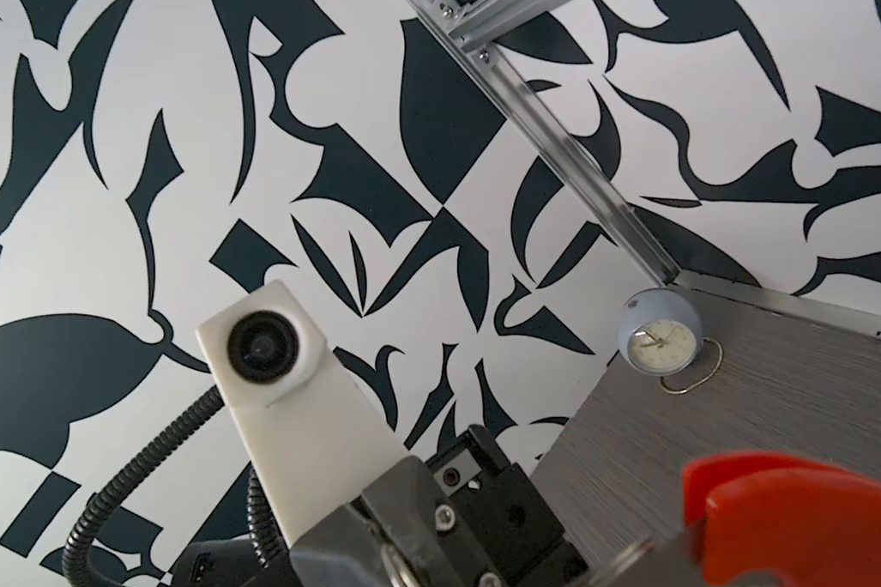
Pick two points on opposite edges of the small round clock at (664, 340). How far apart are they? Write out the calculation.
True size ≈ 8.6 cm
Edges: (630, 364), (699, 317)
Size in pixels = √((699 − 630)² + (364 − 317)²) = 83 px
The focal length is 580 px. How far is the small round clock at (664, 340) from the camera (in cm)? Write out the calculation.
Distance = focal length × true size ÷ size in pixels = 580 × 8.6 ÷ 83 = 60.1 cm
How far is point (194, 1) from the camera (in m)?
0.585
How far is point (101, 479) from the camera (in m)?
0.650
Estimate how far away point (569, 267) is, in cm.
79.1
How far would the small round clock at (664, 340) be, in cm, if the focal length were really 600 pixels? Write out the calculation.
Distance = focal length × true size ÷ size in pixels = 600 × 8.6 ÷ 83 = 62.2 cm
